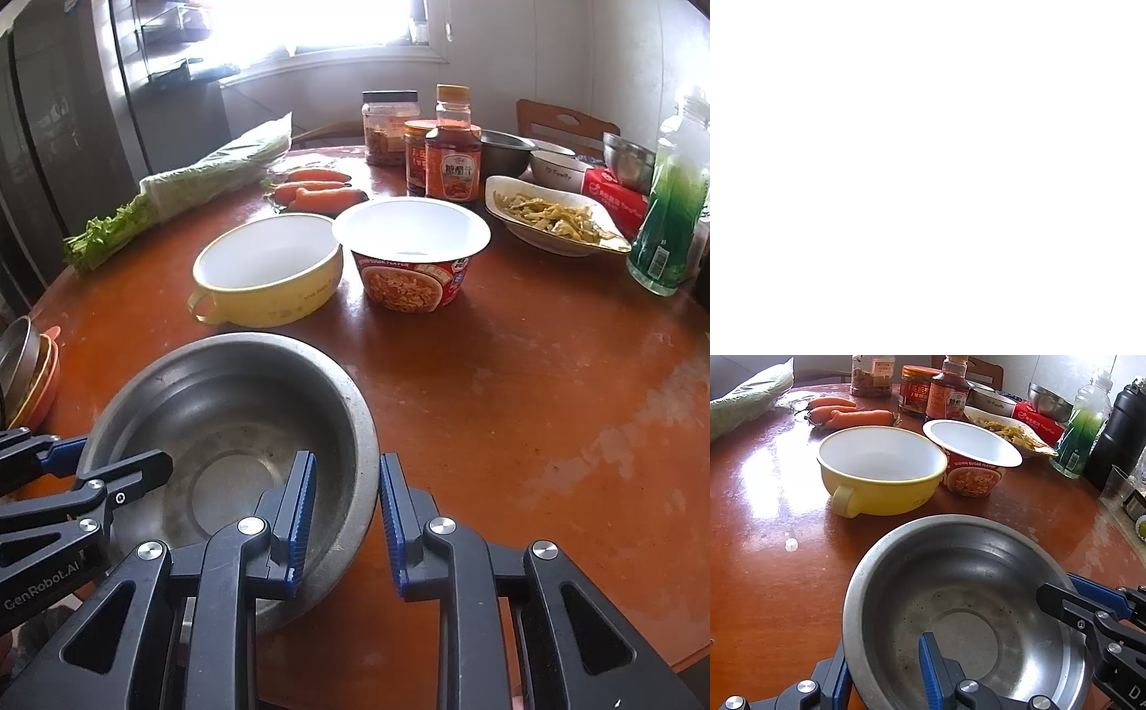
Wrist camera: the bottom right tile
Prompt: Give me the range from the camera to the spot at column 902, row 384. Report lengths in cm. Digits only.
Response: 40.1

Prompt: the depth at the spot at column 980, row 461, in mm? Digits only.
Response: 211

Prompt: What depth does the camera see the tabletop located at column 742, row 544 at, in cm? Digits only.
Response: 15.7

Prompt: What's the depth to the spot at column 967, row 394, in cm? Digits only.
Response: 35.3

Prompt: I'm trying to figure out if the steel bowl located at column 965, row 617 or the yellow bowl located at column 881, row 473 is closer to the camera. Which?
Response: steel bowl

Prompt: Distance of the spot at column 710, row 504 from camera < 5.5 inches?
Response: Nope.

